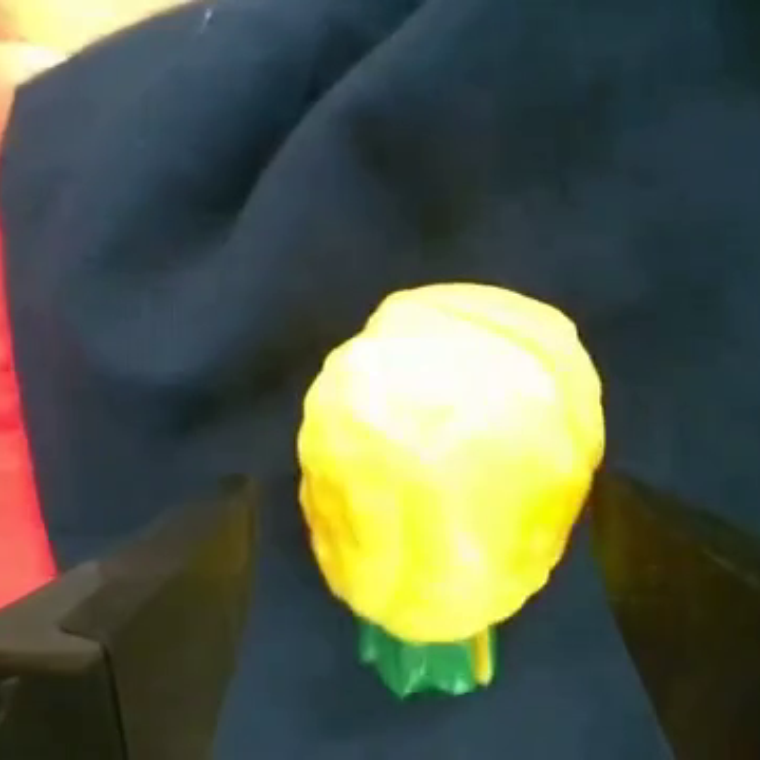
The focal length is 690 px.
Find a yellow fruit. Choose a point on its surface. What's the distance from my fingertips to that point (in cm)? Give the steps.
Where the fingertips would meet: pixel (433, 499), depth ≈ 10.9 cm
Yellow fruit: pixel (448, 457), depth ≈ 9.8 cm
Forward = object depth - fingertip depth = 9.8 - 10.9 = -1.1 cm
Right of the fingertips ≈ 0.1 cm
Down from the fingertips ≈ -0.8 cm
Straight-line distance = √(forward² + right² + down²) = √((-1.1)² + 0.1² + (-0.8)²) = 1.4 cm
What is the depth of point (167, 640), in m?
0.071
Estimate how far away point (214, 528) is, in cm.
8.4
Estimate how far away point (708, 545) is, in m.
0.076
